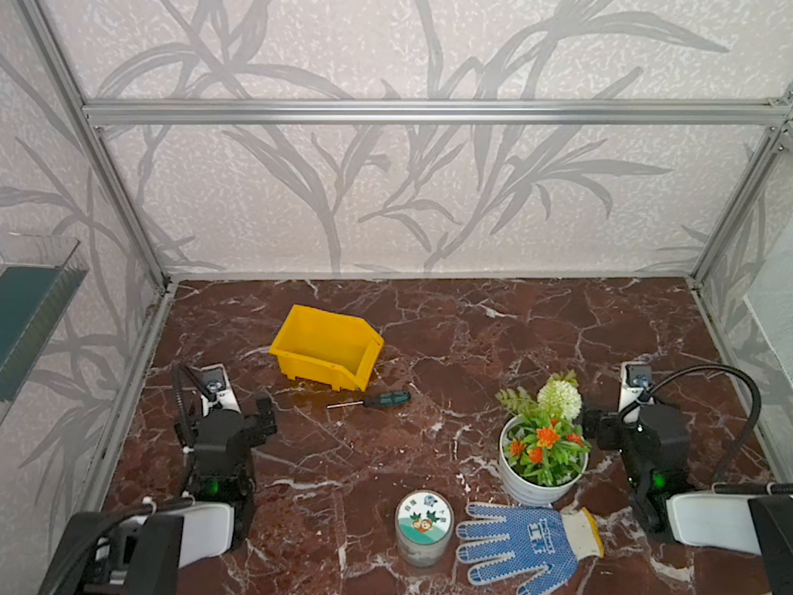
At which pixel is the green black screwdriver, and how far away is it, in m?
(389, 399), 1.019 m
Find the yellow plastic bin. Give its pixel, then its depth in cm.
(311, 345), 109.2 cm
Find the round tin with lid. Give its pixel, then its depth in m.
(424, 518), 0.811 m
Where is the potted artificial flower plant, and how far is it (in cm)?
(544, 454), 77.5 cm
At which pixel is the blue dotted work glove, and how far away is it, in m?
(516, 542), 0.874 m
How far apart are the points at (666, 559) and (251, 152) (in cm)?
97.5
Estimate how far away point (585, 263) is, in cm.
126.8
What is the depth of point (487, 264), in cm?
126.3
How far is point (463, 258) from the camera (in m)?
1.25
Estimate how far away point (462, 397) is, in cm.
104.9
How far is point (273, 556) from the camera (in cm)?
86.2
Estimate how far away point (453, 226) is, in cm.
118.7
